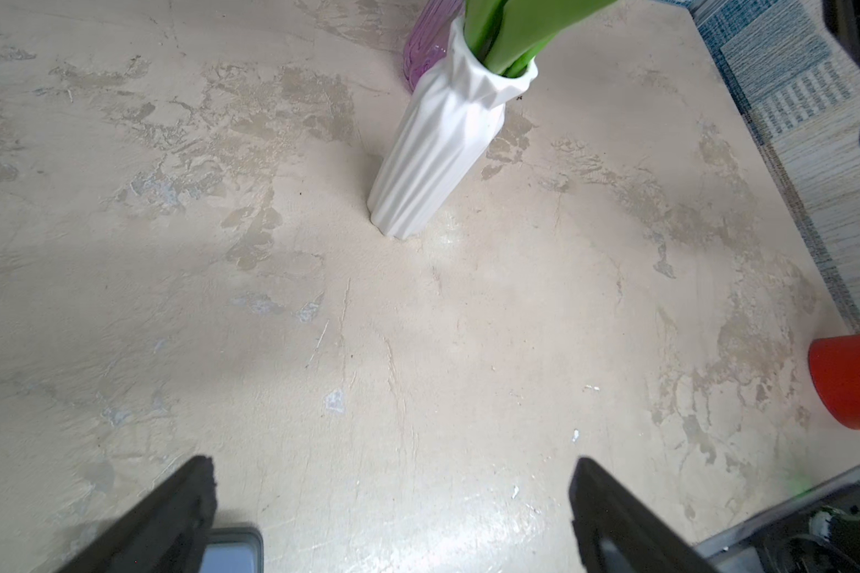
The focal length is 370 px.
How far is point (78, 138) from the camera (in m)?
0.30
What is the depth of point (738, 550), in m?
0.35
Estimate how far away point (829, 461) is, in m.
0.43
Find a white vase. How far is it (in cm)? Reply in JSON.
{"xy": [456, 110], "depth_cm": 21.3}
